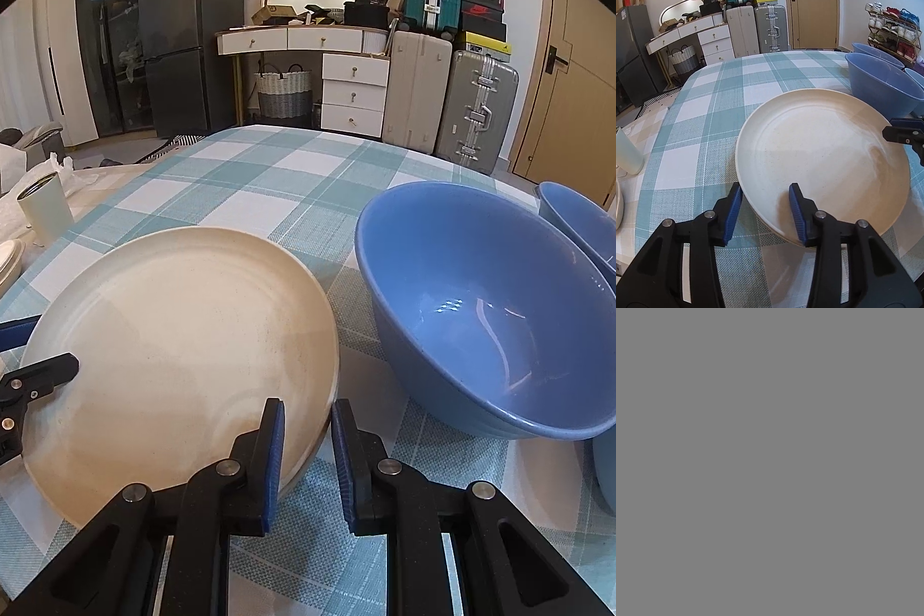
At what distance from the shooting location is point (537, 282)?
7.35 inches

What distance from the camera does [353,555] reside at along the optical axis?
0.407 ft

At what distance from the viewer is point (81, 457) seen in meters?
0.13

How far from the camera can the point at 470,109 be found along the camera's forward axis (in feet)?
4.38

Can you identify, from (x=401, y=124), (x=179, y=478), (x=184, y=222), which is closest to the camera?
(x=179, y=478)

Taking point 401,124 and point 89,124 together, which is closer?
point 401,124

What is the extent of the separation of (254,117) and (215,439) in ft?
7.92

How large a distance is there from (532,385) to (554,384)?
0.02 m

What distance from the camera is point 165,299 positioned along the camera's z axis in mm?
199

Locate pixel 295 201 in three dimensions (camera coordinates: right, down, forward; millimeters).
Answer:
(-14, -120, 332)

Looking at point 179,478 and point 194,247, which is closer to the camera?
point 179,478

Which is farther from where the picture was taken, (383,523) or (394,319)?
(394,319)

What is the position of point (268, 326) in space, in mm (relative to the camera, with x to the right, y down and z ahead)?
(-24, 11, 186)

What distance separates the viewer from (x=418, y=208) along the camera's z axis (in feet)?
0.63

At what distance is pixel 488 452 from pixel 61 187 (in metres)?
0.70

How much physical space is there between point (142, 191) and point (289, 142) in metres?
0.25

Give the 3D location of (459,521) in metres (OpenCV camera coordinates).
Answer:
(0.039, 0.053, 0.058)

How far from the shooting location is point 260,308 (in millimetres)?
193

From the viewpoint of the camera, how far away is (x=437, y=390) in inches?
4.35

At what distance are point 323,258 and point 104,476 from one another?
9.35 inches

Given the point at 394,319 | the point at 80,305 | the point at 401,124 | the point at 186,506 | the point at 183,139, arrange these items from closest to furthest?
the point at 186,506 → the point at 394,319 → the point at 80,305 → the point at 401,124 → the point at 183,139

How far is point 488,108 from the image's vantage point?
4.179 feet

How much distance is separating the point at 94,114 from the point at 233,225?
3.34 m
